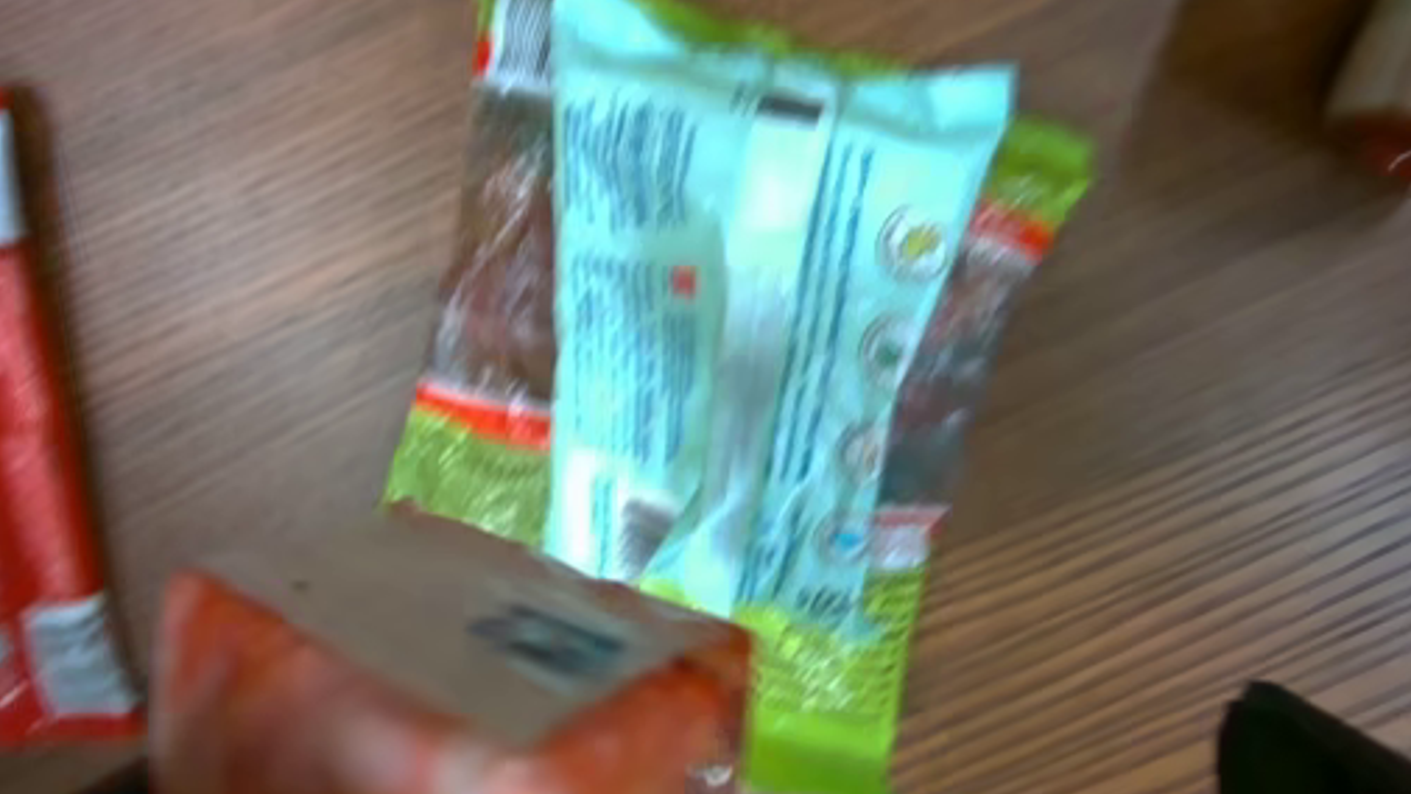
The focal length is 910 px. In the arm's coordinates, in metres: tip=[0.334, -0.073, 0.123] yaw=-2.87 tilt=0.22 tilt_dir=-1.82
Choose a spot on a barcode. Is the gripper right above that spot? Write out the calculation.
Barcode: pixel (82, 680)
Spot straight below the gripper: (723, 474)
Offset right in the image: about -0.152 m
Offset up in the image: about -0.062 m
Image right, in the arm's axes = (cos(yaw), sin(yaw)) = (cos(-2.87), sin(-2.87)) = (-0.963, -0.268)
Image up, in the arm's axes = (-sin(yaw), cos(yaw)) = (0.268, -0.963)
Move = offset right * image right + offset up * image up = -0.152 * (-0.963, -0.268) + (-0.062) * (0.268, -0.963) = (0.130, 0.100) m
Target = tip + move = (0.334, -0.073) + (0.130, 0.100) = (0.464, 0.027) m
Length of the move = sqrt(0.130^2 + 0.100^2) = 0.164 m
Lined up (within 0.02 m)? 0.164 >= 0.02, so no
